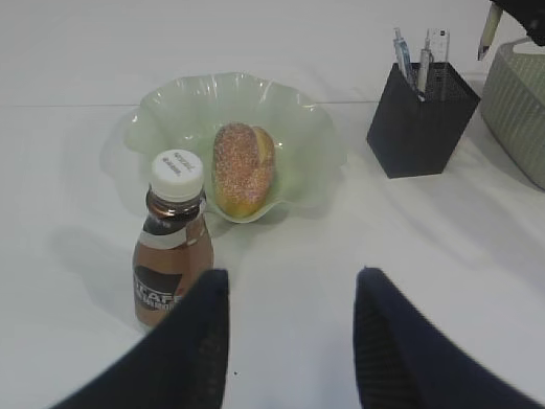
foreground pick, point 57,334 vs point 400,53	point 57,334
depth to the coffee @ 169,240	336 mm
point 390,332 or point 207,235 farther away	point 207,235
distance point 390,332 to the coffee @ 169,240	261 mm
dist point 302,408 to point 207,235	148 mm
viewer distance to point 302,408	393 mm
